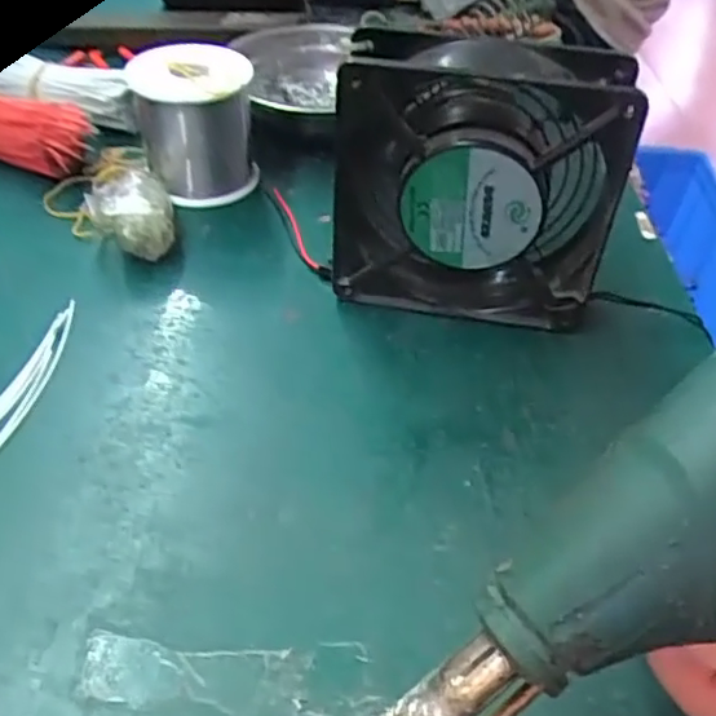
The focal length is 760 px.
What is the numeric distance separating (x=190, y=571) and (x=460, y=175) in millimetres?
187

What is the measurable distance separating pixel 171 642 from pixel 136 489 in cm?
6.4

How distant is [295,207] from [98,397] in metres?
0.17

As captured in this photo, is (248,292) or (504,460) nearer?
(504,460)

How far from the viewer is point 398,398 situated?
328mm

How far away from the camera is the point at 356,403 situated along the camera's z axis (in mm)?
324

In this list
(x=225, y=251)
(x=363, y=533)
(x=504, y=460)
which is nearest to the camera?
(x=363, y=533)

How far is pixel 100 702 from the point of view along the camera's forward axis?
0.746 ft

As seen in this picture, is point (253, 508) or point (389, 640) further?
point (253, 508)

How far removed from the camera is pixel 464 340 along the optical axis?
35.9 centimetres

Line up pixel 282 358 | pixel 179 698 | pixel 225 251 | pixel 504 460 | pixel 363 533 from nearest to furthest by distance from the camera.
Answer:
1. pixel 179 698
2. pixel 363 533
3. pixel 504 460
4. pixel 282 358
5. pixel 225 251

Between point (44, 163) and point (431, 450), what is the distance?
11.02 inches

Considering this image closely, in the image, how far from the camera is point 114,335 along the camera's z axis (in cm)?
34.9

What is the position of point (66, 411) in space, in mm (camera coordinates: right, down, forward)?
(-118, 22, 307)

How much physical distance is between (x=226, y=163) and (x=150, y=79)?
0.203ft

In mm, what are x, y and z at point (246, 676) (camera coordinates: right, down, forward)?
(-35, 99, 236)

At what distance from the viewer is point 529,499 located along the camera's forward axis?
0.955 feet

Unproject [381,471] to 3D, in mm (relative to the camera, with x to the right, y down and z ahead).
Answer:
(9, 45, 299)

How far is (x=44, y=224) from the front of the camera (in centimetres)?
40.5

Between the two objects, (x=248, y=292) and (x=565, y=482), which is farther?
(x=248, y=292)

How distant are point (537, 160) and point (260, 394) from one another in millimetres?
150

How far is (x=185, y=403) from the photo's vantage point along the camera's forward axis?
1.042 ft

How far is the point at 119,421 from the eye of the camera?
0.31 meters
